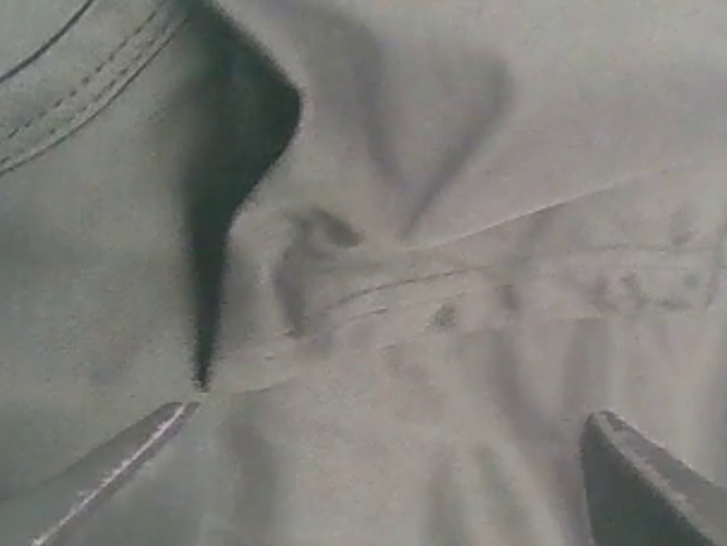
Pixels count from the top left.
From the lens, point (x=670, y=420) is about 28.7 centimeters away.
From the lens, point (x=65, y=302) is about 18.8 centimeters away.
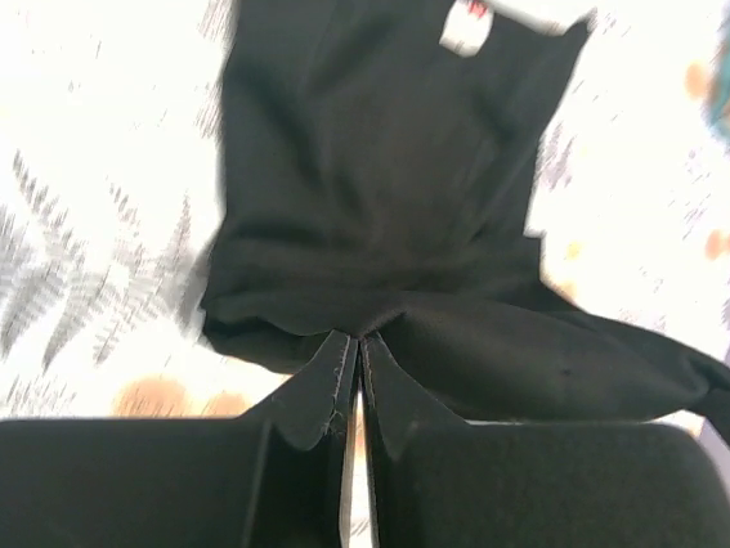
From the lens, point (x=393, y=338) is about 22.5 centimeters away.
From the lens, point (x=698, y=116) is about 47.8 centimeters away.
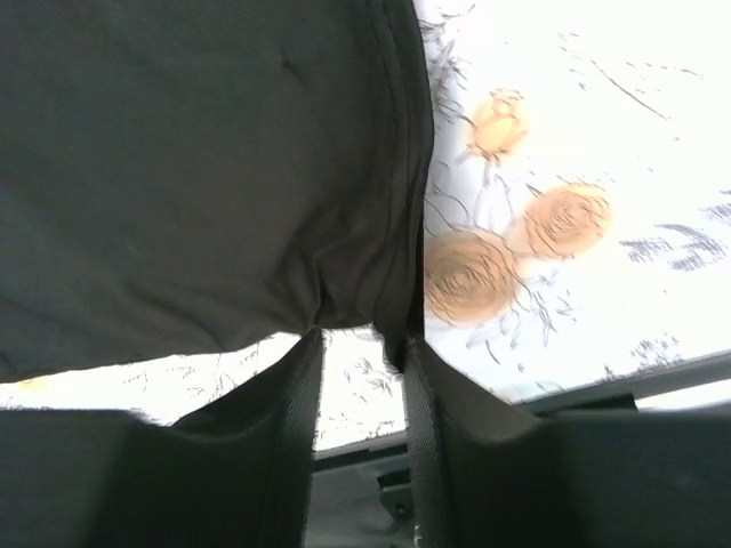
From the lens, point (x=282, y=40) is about 13.9 centimeters away.
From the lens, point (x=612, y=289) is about 15.6 centimeters away.
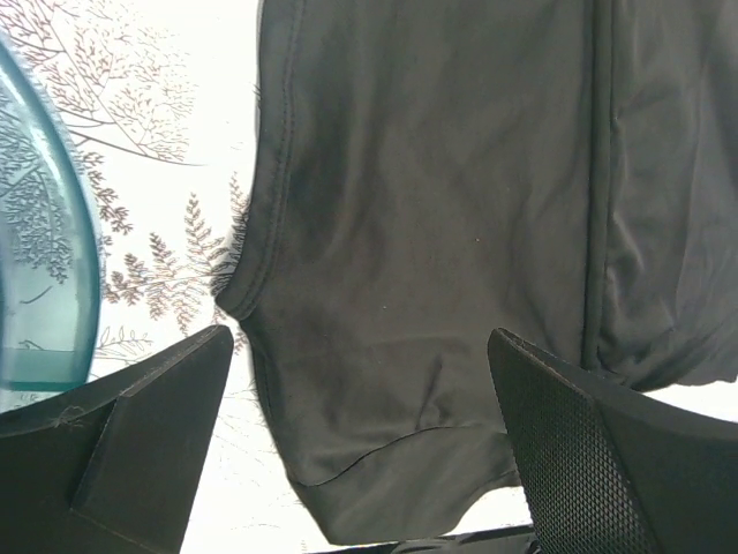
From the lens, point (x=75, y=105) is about 14.2 centimeters away.
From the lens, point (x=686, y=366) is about 45.4 centimeters away.
